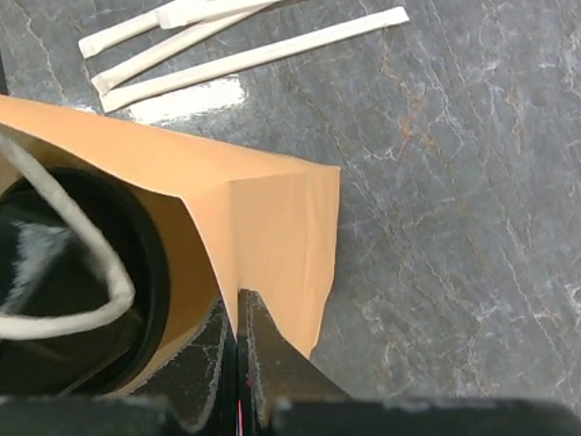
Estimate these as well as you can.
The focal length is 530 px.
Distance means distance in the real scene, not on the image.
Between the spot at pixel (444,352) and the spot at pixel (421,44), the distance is 23.8 cm.
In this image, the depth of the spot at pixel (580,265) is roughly 42.4 cm.
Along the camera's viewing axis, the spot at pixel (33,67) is 40.0 cm out.
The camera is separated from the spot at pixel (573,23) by 42.3 cm.
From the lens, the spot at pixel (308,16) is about 41.2 cm away.
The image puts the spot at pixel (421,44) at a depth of 41.7 cm.
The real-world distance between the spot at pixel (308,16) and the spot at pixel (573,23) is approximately 20.1 cm.
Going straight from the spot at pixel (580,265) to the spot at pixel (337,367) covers 20.2 cm.
